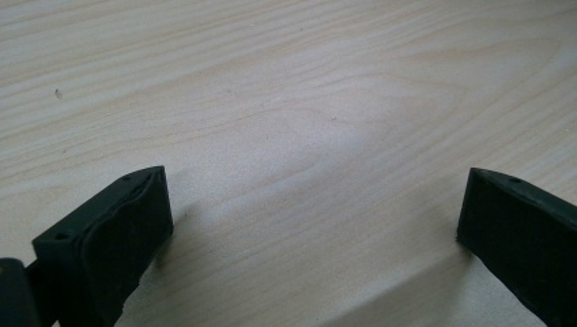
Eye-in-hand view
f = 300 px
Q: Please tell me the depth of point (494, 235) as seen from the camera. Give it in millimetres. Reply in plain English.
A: Point (494, 235) has a depth from the camera of 70 mm.
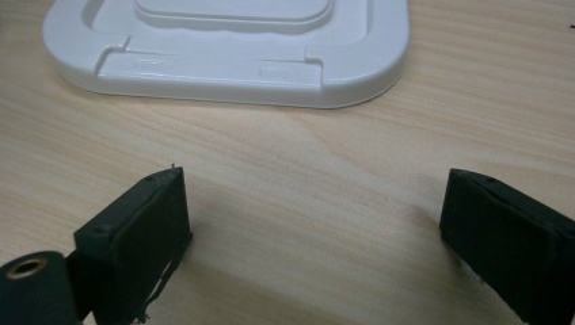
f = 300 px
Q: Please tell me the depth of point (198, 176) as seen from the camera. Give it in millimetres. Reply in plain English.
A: Point (198, 176) has a depth from the camera of 110 mm.
